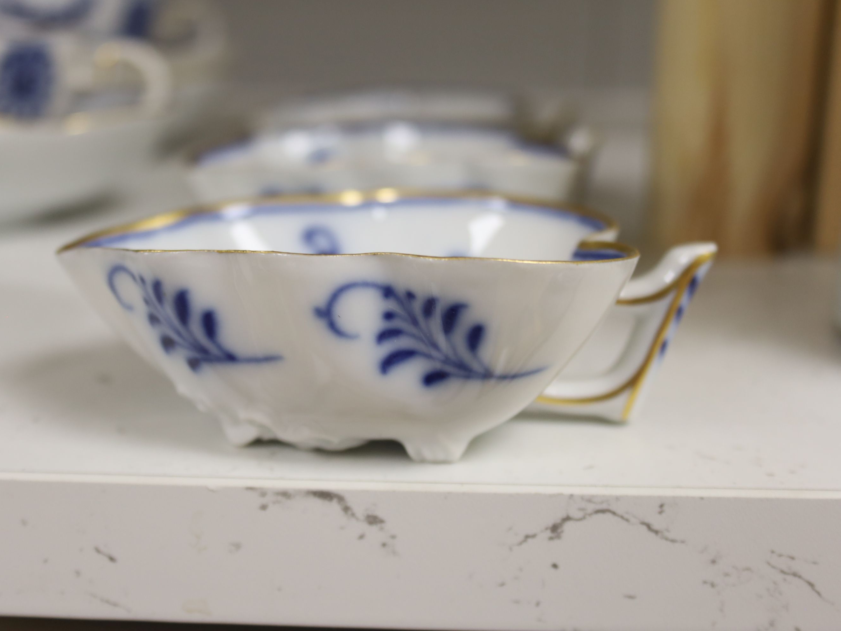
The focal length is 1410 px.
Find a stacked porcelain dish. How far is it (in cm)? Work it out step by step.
Pixel: (400, 147)
Edges: (197, 156), (592, 142)
Apparent size = sqrt((592 - 197)**2 + (156 - 142)**2) = 395 px
Real size ~ 14.7 cm
Depth = focal length * real size / apparent size = 1410 * 14.7 / 395 = 52.5 cm
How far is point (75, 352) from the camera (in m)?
0.371
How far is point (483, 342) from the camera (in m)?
0.282
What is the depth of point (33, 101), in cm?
49.3
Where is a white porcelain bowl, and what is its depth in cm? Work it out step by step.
Pixel: (360, 309)
Edges: (83, 294), (651, 285)
Apparent size = sqrt((651 - 83)**2 + (294 - 285)**2) = 568 px
Real size ~ 11.7 cm
Depth = focal length * real size / apparent size = 1410 * 11.7 / 568 = 29.0 cm
